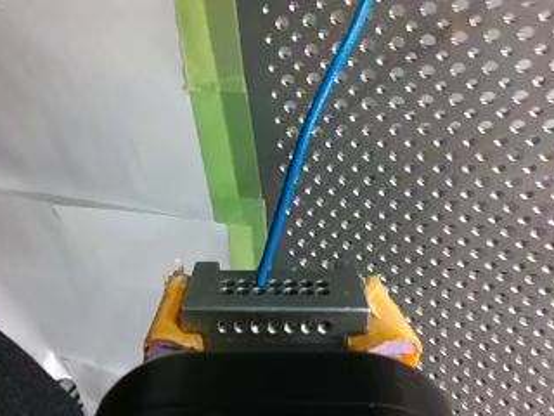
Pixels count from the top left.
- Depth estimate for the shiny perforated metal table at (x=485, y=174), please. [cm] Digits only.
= 37.9
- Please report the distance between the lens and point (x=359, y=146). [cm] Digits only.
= 40.0
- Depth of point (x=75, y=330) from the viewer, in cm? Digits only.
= 64.4
